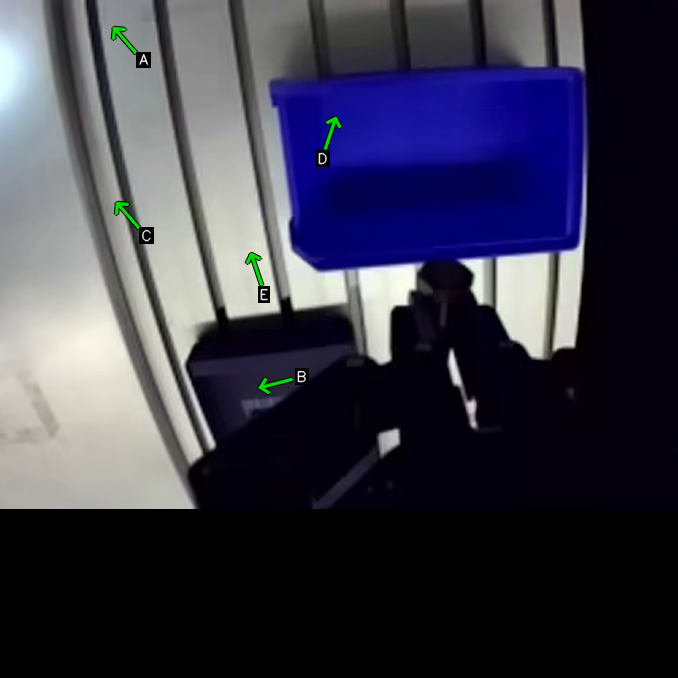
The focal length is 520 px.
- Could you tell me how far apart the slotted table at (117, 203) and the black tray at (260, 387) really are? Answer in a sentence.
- I'd say 17.8 centimetres.
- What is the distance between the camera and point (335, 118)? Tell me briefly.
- Maybe 32.1 centimetres.
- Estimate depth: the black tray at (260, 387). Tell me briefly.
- Approximately 39.6 centimetres.
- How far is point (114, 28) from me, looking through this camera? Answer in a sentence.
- Its depth is about 29.9 centimetres.
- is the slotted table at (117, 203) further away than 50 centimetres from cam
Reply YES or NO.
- NO
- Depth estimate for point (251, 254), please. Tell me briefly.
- 36.1 centimetres.
